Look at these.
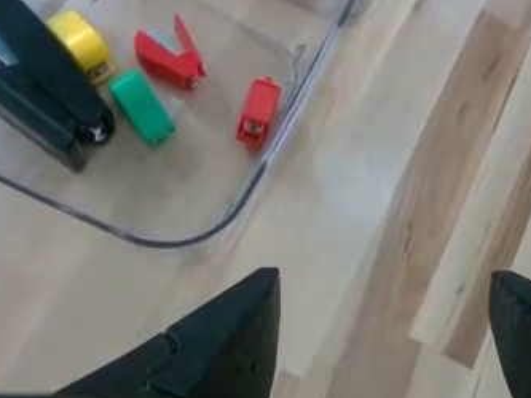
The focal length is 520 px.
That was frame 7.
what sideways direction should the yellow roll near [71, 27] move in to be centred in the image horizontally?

right

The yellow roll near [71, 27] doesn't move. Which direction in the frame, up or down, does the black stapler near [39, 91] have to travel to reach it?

up

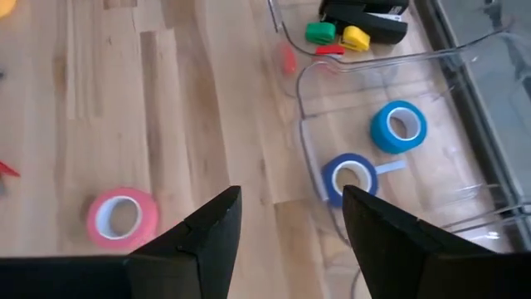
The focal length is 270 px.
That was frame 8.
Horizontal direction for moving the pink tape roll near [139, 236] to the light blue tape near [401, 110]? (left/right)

right

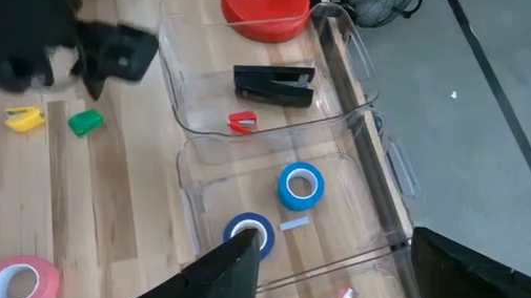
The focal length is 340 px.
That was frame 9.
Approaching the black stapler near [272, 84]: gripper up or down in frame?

up

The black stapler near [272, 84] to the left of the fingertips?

yes

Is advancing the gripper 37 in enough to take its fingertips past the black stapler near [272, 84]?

yes

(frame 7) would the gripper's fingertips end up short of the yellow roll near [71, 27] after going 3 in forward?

yes

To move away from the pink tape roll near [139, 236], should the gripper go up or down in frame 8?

up

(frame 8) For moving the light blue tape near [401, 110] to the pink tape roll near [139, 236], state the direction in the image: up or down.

down

